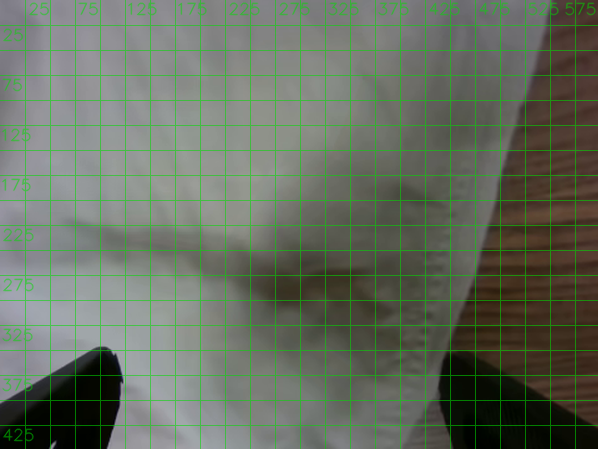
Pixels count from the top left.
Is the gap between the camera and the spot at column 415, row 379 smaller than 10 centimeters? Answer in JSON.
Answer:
{"result": false}
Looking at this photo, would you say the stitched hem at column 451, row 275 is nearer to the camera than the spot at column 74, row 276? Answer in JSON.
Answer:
{"result": true}
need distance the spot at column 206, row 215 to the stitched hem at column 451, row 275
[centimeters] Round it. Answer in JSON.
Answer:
{"result_cm": 12}
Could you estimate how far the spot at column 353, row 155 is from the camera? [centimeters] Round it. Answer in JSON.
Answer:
{"result_cm": 18}
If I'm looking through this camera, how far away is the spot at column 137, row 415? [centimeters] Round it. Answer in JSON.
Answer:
{"result_cm": 23}
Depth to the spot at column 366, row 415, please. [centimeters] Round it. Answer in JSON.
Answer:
{"result_cm": 21}
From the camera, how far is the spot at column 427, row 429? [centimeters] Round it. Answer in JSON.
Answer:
{"result_cm": 20}
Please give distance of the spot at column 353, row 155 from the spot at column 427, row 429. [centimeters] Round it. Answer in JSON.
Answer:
{"result_cm": 14}
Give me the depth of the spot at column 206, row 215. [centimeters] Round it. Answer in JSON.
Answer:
{"result_cm": 20}
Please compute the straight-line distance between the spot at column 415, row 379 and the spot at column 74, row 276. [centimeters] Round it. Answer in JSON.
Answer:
{"result_cm": 19}
